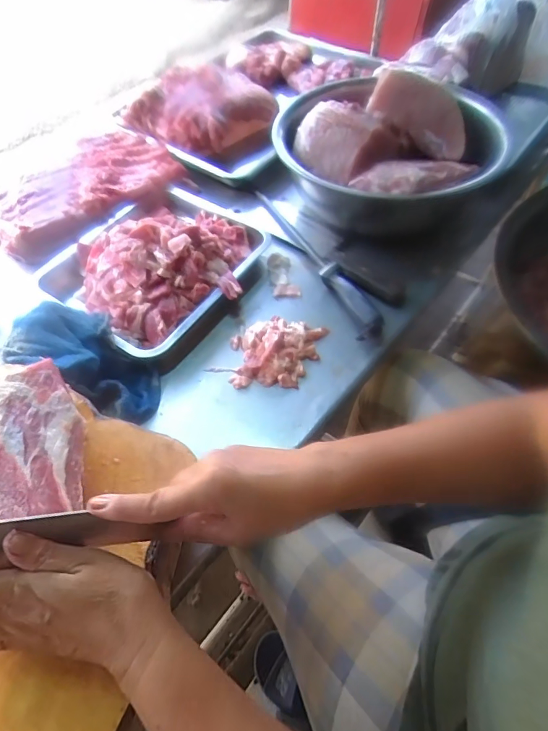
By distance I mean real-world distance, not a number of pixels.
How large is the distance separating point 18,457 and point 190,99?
0.790 meters

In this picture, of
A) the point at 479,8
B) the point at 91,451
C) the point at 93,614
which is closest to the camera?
the point at 93,614

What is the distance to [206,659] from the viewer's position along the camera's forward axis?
0.283 meters

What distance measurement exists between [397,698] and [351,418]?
381 mm

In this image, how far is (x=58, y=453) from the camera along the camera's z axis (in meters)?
0.336

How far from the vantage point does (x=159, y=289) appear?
1.953 ft

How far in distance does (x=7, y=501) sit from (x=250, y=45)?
1.140 metres

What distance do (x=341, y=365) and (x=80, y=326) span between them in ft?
1.147

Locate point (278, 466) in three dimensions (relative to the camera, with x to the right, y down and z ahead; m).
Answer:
(0.003, 0.076, 0.321)

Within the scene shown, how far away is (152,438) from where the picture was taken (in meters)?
0.417

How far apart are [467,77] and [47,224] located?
0.907 meters

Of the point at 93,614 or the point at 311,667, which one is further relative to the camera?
the point at 311,667

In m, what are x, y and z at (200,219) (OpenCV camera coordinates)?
(-0.127, -0.254, 0.743)

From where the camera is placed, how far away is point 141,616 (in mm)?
275

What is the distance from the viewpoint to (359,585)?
1.445 feet

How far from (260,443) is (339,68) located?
3.225 ft

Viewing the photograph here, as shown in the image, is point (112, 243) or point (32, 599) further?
point (112, 243)

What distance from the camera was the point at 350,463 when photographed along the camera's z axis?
0.326 meters

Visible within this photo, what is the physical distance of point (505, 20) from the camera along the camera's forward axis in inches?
35.70

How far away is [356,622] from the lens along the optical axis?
0.414m

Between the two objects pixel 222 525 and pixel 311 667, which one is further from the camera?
pixel 311 667

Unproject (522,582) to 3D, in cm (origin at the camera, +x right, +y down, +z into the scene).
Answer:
(16.2, 14.2, 27.9)

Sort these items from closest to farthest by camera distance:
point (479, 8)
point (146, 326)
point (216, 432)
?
point (216, 432) → point (146, 326) → point (479, 8)
